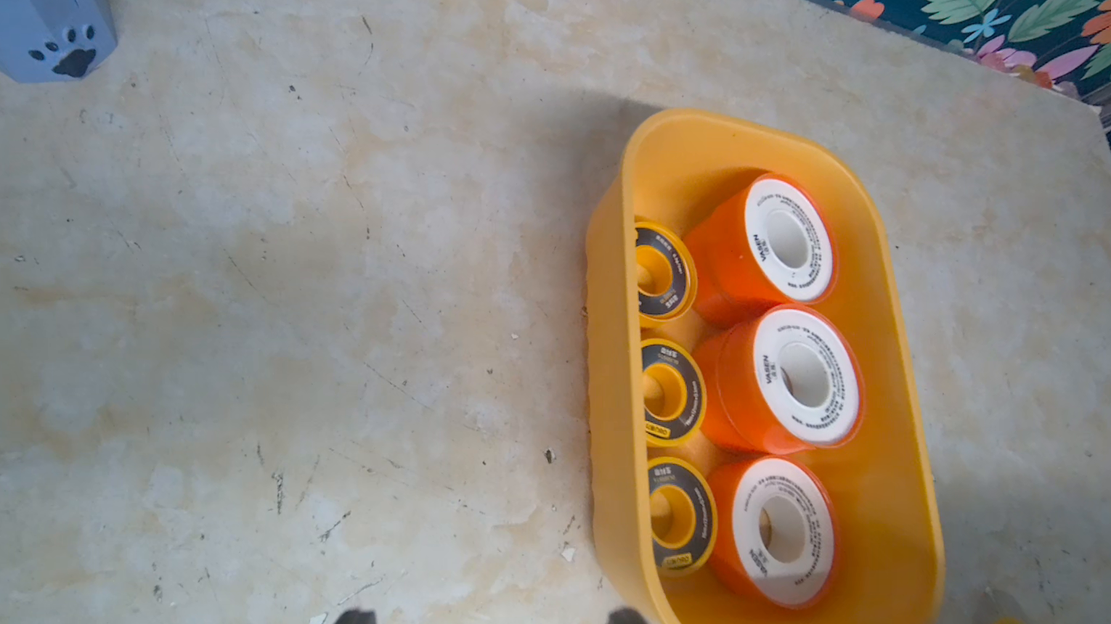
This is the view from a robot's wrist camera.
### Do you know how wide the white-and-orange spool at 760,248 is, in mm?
about 78 millimetres

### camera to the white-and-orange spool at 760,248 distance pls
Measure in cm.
about 26.0 centimetres

